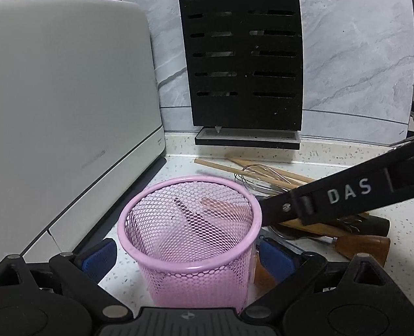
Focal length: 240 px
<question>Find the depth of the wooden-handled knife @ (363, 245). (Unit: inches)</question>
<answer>7.6 inches</answer>
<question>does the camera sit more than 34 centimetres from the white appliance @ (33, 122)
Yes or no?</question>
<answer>no</answer>
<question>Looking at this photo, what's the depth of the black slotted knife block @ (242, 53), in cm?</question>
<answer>29.8 centimetres</answer>
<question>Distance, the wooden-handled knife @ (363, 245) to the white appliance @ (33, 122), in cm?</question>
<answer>32.1 centimetres</answer>
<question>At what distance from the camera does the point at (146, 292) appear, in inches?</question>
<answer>7.7 inches</answer>
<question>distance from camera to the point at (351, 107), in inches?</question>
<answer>13.2 inches</answer>
